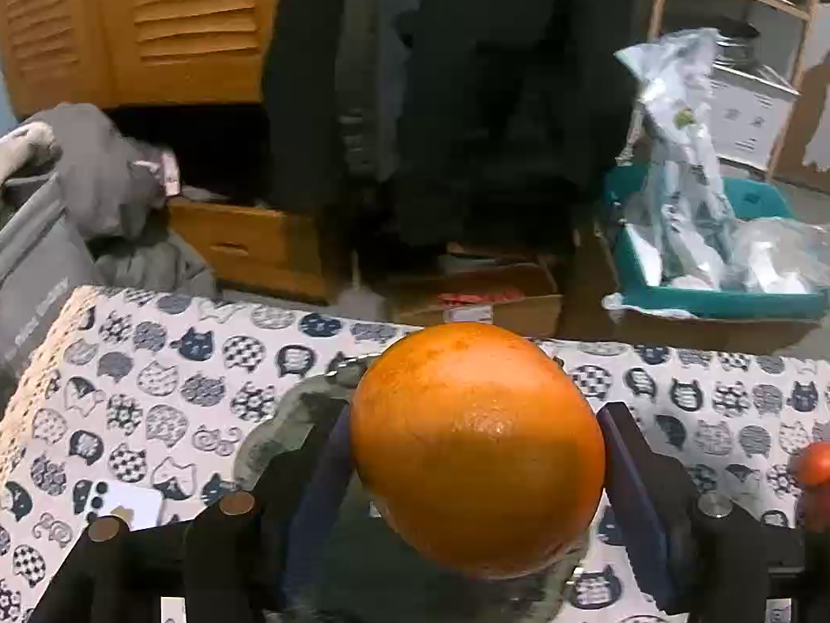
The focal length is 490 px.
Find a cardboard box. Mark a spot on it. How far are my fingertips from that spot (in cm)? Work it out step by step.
Where the fingertips would meet: at (471, 408), depth ≈ 13.1 cm
Cardboard box: at (416, 303), depth ≈ 83.5 cm
Forward = object depth - fingertip depth = 83.5 - 13.1 = 70.4 cm
Right of the fingertips ≈ -9.5 cm
Down from the fingertips ≈ 0.1 cm
Total distance = √(forward² + right² + down²) = √(70.4² + (-9.5)² + 0.1²) = 71.0 cm
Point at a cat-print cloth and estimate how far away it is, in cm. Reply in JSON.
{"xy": [152, 392], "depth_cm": 36.0}
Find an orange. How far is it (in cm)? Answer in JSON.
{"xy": [477, 446], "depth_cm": 8.8}
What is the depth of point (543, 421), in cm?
9.3
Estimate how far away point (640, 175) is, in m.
0.716
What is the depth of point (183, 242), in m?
0.828
